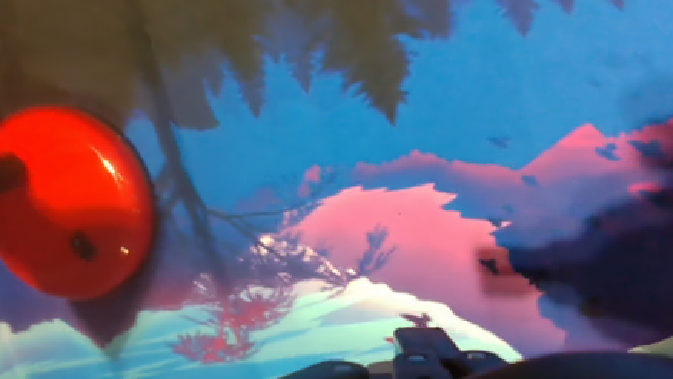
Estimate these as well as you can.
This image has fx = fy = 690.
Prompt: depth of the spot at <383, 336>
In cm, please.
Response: Around 45.7 centimetres

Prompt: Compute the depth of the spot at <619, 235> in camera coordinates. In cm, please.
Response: Around 39.8 centimetres

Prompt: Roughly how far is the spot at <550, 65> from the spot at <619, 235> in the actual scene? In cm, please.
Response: Around 10.3 centimetres

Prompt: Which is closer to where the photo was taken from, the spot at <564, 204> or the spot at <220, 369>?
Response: The spot at <564, 204>

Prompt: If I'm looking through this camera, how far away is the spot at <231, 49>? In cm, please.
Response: Around 44.1 centimetres

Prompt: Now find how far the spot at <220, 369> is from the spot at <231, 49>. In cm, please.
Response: Around 23.0 centimetres

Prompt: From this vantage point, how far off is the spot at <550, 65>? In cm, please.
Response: Around 38.7 centimetres

